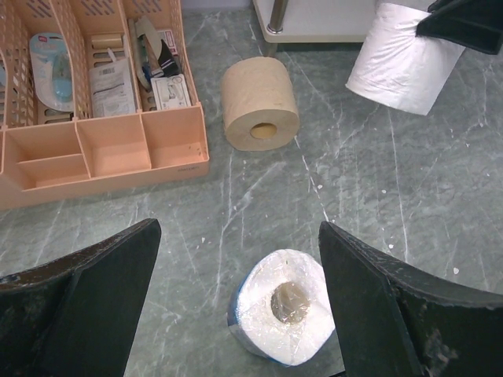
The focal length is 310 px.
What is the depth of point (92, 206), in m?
0.435
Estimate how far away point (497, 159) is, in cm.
58.5
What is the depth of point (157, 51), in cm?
50.5
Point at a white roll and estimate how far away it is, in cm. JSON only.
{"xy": [280, 318], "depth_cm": 30.2}
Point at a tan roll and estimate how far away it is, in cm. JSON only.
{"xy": [261, 113], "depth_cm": 43.0}
